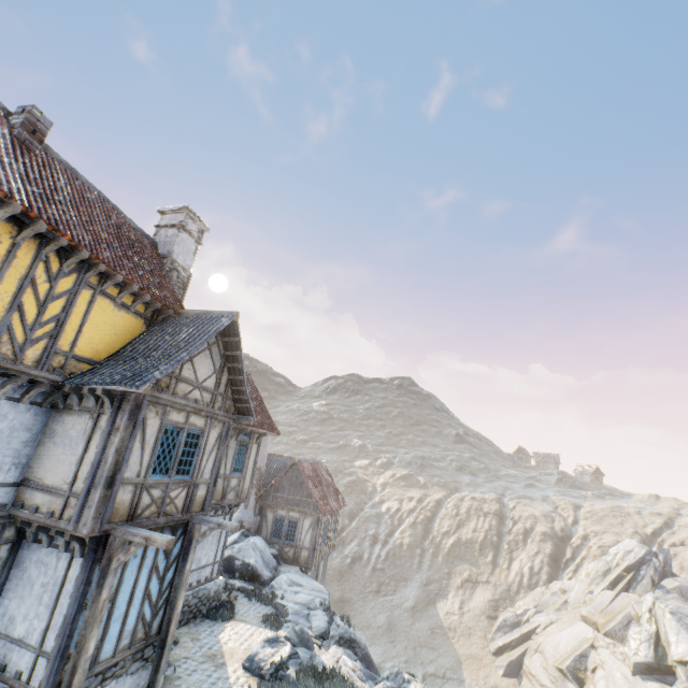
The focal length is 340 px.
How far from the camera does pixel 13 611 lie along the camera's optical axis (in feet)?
24.6

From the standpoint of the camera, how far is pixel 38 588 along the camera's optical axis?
7.54m

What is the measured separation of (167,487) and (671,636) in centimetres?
3207

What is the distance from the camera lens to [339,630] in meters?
13.0

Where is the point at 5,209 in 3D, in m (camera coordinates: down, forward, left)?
(-2.57, 6.56, 6.45)

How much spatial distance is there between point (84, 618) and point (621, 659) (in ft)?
109

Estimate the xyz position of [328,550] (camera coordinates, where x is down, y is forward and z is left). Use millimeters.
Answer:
(14522, 24141, 1094)

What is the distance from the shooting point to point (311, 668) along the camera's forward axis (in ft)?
32.5

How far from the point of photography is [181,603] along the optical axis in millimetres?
9305

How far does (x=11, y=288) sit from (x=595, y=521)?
64.8 meters

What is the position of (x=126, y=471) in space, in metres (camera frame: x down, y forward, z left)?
(2.94, 7.93, 5.02)

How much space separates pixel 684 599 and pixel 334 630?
28492 mm

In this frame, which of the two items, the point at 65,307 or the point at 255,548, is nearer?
the point at 65,307

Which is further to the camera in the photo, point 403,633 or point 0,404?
point 403,633

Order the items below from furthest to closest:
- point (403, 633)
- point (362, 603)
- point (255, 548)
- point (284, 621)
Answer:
point (362, 603) → point (403, 633) → point (255, 548) → point (284, 621)

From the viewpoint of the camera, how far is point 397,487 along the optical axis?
63000 millimetres

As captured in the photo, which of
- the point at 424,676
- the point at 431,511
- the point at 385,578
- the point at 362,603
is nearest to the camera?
the point at 424,676

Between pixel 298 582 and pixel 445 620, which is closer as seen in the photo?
pixel 298 582

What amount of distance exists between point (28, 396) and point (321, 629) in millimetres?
12507

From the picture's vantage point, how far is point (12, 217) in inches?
273

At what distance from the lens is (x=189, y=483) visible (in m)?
9.88

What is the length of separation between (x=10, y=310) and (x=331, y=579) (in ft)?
140

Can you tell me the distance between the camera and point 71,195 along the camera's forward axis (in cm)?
905
